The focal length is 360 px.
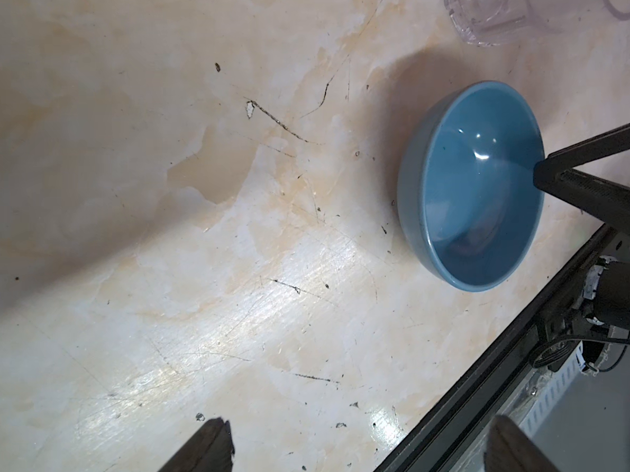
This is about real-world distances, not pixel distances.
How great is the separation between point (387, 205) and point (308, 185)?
5.7cm

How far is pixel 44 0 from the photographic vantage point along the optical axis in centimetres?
13.9

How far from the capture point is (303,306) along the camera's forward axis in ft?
0.668

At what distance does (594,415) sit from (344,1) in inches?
20.39

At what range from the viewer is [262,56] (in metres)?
0.176

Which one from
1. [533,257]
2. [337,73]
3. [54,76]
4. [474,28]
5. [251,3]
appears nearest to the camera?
[54,76]

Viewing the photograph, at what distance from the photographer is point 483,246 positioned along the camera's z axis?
9.37 inches

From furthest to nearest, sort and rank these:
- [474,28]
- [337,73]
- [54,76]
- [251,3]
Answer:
1. [474,28]
2. [337,73]
3. [251,3]
4. [54,76]

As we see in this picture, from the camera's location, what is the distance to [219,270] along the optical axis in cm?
18.0

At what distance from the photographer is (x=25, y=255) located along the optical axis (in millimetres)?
146

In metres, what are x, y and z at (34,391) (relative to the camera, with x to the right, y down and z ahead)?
(-0.109, 0.057, 0.153)

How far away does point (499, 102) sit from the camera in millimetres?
204

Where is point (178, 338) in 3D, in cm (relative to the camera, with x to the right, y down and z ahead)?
(-6.3, 4.5, 17.5)

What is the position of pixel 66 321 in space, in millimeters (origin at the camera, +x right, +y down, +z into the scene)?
(-99, 32, 155)

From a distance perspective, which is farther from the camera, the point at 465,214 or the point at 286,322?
the point at 465,214

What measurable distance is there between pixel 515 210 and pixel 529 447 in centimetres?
19.8

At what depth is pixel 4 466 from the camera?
0.152 m

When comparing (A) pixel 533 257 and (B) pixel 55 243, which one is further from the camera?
(A) pixel 533 257

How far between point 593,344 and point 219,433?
460 millimetres

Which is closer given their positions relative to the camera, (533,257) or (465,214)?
(465,214)

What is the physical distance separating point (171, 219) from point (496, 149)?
8.04 inches

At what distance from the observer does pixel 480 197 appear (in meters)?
0.243

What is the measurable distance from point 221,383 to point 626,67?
1.566ft
